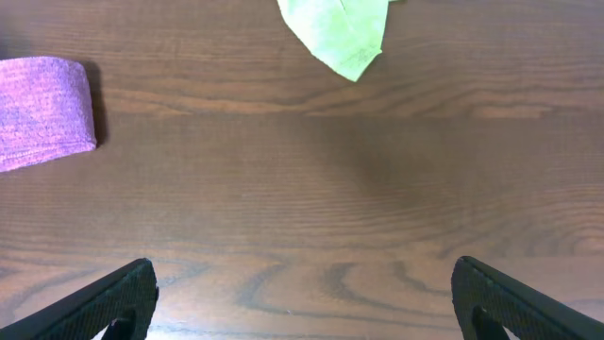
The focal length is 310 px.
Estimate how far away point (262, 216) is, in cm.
34.7
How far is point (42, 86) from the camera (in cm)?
32.8
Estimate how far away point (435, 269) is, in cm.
34.5
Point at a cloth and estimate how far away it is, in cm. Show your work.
Position in the image: (47, 124)
Edges: (36, 58), (48, 159)
Size in pixels = sqrt((48 - 36)**2 + (159 - 58)**2) = 102 px
Real size ~ 11.0 cm
Distance from the camera = focal length * real size / size in pixels = 310 * 11.0 / 102 = 33.4 cm
